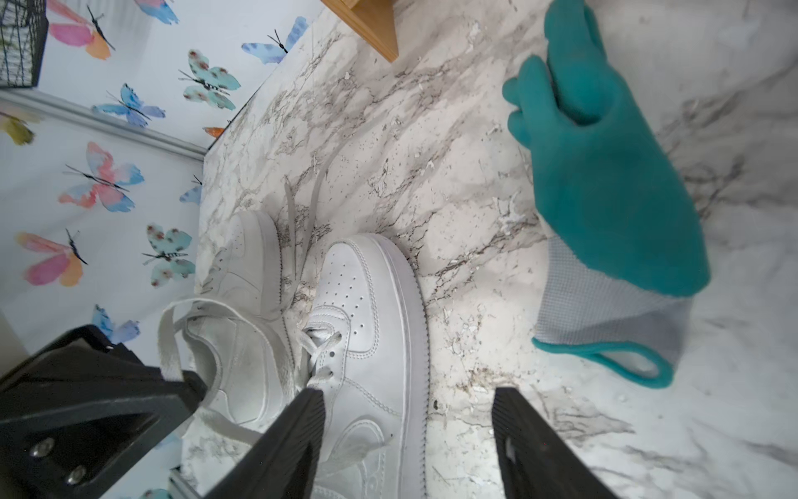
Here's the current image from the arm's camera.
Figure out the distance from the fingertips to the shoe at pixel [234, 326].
Approximately 12.2 inches.
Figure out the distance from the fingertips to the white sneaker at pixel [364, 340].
Approximately 4.8 inches.
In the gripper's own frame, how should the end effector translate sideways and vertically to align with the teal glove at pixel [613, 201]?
Right 4.3 inches, up 1.7 inches.
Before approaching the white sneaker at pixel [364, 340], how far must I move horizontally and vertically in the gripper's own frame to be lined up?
Left 1.1 inches, down 2.6 inches.
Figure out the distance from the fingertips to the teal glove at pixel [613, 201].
Approximately 5.6 inches.
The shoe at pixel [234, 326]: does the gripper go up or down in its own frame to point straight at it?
Down.
